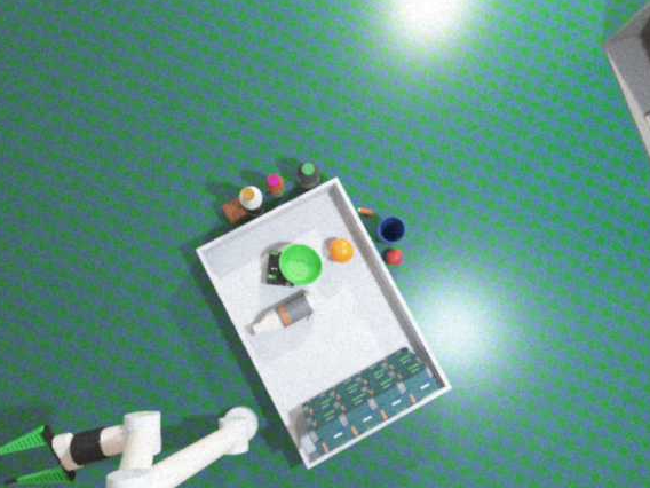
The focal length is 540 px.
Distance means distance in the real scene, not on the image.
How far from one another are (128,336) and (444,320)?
2.699 ft

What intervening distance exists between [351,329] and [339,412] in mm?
253

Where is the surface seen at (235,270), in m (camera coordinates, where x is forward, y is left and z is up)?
(1.418, 0.236, -0.071)

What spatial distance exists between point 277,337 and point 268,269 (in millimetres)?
177

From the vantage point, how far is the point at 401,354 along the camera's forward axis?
4.453ft

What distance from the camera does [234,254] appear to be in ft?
4.670

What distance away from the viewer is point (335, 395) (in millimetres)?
1313

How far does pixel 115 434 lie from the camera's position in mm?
1008

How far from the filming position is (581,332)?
1.420m

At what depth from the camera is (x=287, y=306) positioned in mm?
1358

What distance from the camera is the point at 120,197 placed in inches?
56.66

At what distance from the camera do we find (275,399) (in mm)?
1309

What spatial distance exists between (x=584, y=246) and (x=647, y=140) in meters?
0.351

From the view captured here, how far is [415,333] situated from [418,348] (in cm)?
6.0

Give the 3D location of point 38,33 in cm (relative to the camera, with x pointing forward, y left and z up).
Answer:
(149.1, 78.3, 57.4)

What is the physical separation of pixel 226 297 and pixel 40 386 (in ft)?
1.715

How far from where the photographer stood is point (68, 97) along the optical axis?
57.88 inches

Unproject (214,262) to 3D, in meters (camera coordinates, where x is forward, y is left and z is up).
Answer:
(1.420, 0.290, -0.050)
